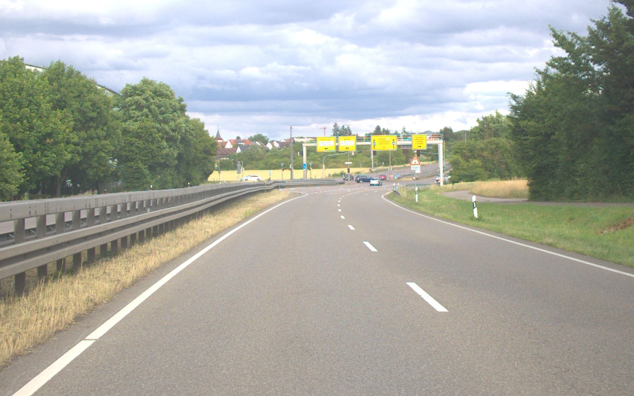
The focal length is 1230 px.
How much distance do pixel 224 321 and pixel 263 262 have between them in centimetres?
890

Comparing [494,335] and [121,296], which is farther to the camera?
[121,296]

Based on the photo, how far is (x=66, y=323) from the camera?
12.2 meters

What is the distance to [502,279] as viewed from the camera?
18613 mm

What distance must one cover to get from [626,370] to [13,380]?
4790mm

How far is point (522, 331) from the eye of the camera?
484 inches

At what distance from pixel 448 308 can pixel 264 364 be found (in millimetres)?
4696

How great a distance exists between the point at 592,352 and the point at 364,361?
6.96ft

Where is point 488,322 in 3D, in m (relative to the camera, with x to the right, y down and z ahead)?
(1.82, 1.31, 13.03)

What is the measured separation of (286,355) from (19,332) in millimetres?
2427

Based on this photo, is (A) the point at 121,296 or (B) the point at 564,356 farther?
(A) the point at 121,296

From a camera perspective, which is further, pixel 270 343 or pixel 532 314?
pixel 532 314

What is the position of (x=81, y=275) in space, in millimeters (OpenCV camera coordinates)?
(-3373, 1107, 17575)

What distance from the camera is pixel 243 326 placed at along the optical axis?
41.3ft

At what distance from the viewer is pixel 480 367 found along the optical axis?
984cm

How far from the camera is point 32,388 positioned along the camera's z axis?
8.78m

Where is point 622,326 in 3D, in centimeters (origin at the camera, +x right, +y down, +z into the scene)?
(317, 132, 1273)

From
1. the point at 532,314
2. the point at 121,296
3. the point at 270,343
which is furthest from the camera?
the point at 121,296

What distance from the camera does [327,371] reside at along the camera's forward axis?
9680 millimetres

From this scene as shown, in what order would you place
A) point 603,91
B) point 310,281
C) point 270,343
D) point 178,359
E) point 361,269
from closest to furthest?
point 178,359 < point 270,343 < point 310,281 < point 361,269 < point 603,91

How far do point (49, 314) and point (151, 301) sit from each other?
264 centimetres

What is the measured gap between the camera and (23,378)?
365 inches

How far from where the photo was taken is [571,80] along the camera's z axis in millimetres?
61825
